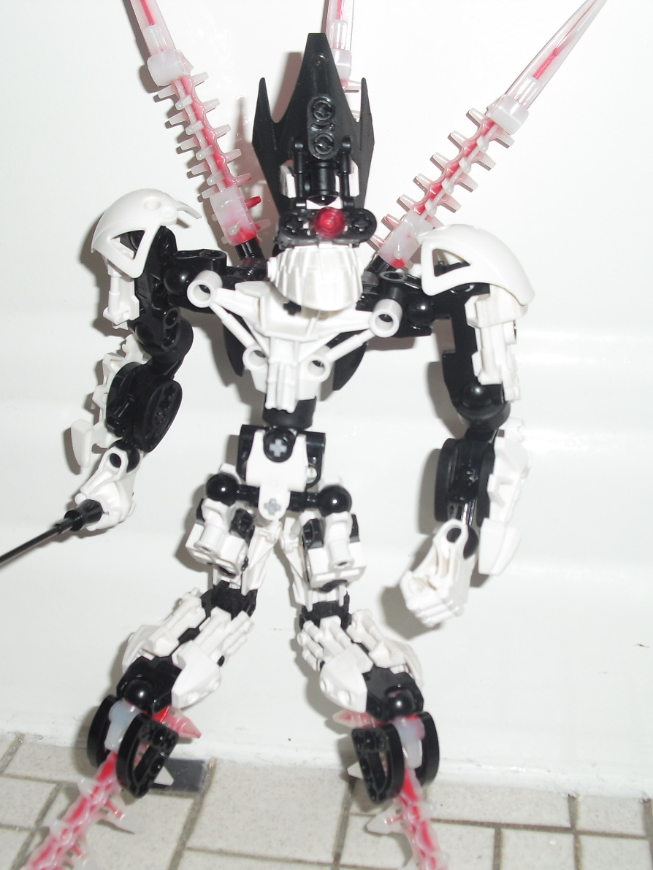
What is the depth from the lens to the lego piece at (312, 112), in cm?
29.8
